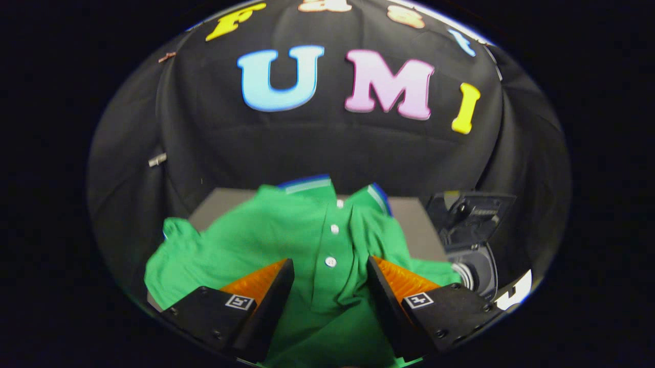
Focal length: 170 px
How far does the camera sit from the grey tabletop at (417, 230)? Answer in metres.
Answer:
0.200
Between pixel (328, 121) and pixel (446, 177), which is at greater depth?
Answer:
pixel (446, 177)
What is the depth value of pixel (337, 114)? Answer in metres.
Answer:
0.569
So how far away from us is pixel (396, 111) in this picture? Answer in metres.
Answer:
0.562
Pixel (405, 188) or pixel (401, 144), which one's closer?
Answer:
pixel (401, 144)
Estimate how far from the lens pixel (389, 177) is. Answer in metres.
Answer:
0.748
